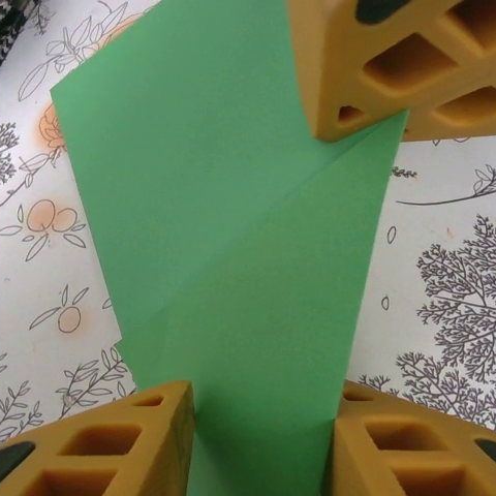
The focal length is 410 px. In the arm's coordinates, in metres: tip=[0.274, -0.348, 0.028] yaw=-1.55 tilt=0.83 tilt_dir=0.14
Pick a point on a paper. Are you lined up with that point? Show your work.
Paper: pixel (234, 222)
Where the gripper would land if lowered vertically: (252, 399)
Offset right in the image ≈ -0.004 m
Offset up in the image ≈ 0.044 m
Image right, in the arm's axes = (cos(yaw), sin(yaw)) = (cos(-1.55), sin(-1.55)) = (0.021, -1.000)
Image up, in the arm's axes = (-sin(yaw), cos(yaw)) = (1.000, 0.021)
Move = offset right × image right + offset up × image up = -0.004 × (0.021, -1.000) + 0.044 × (1.000, 0.021) = (0.044, 0.005) m
Goal = tip + move = (0.274, -0.348) + (0.044, 0.005) = (0.318, -0.343) m
Distance to move = √(0.044² + 0.005²) = 0.044 m
Lined up (within 0.02 m)? 0.044 ≥ 0.02, so no
